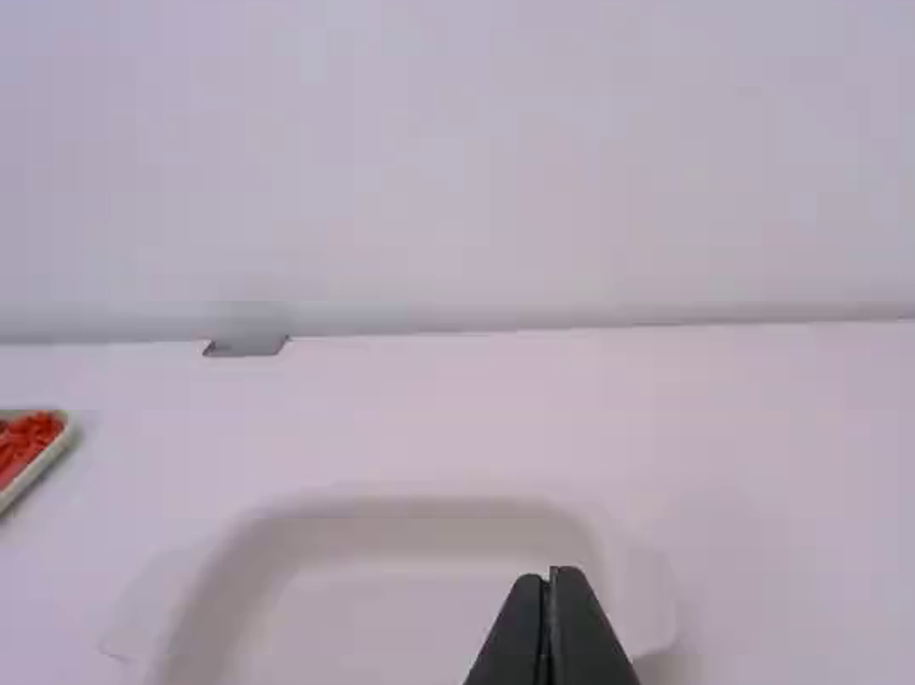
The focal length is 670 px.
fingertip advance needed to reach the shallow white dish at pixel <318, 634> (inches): 6
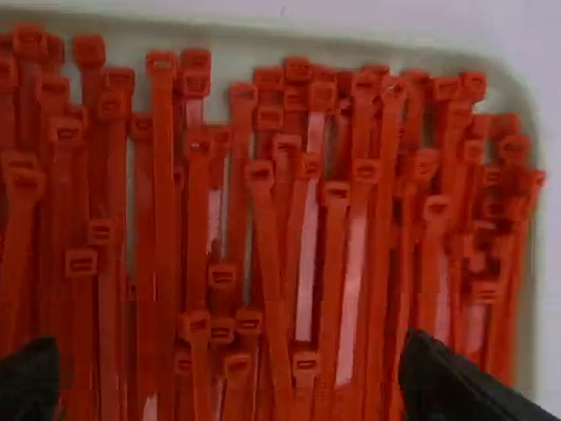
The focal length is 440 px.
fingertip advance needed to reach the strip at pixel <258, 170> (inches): 2
